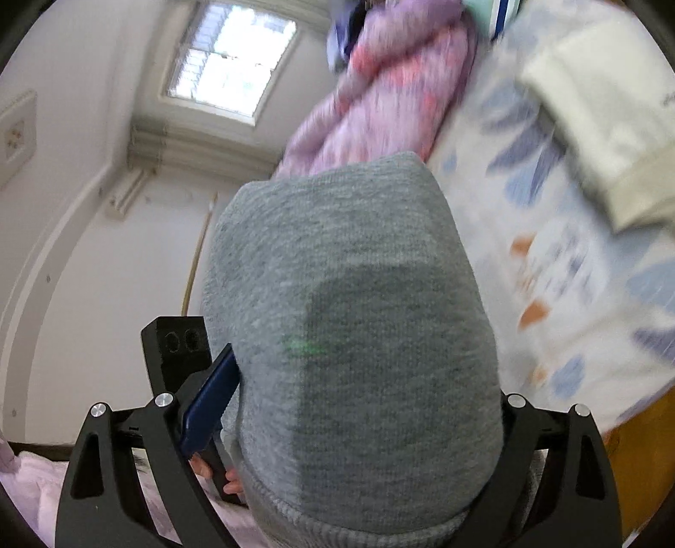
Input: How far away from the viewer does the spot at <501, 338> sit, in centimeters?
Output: Close to 41.3 cm.
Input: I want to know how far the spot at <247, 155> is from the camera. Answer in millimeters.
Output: Close to 3037 mm.
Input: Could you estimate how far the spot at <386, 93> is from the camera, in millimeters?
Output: 662 mm.
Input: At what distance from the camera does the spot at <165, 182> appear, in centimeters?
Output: Estimated at 286.9 cm.
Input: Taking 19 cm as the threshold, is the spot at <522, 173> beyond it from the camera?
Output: yes
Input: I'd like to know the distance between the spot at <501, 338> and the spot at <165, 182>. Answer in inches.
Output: 151.7 in or so.
